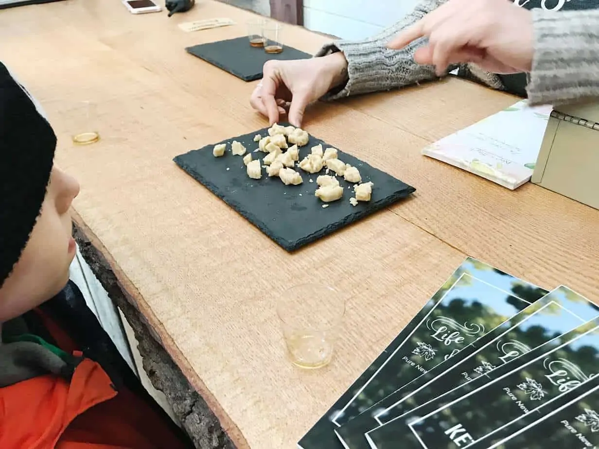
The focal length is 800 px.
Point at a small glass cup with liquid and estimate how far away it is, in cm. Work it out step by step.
Position in the image: (311, 323)
Edges: (309, 368), (311, 284)
Size in the image = √((311 − 309)² + (368 − 284)²) = 84 px
Actual size ≈ 5.8 cm
Distance from the camera = focal length × actual size ÷ size in the image = 800 × 5.8 ÷ 84 = 55.2 cm
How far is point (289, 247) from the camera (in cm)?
60.9
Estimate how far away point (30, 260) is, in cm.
51.6
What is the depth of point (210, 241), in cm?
62.6
